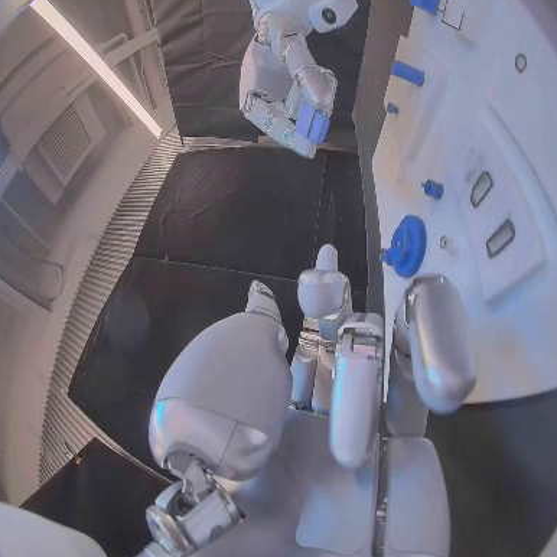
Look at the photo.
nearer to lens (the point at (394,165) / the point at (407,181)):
The point at (407,181).
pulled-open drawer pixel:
No pulled-open drawer visible.
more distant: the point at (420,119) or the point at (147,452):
The point at (147,452).
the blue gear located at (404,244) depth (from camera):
203 millimeters.
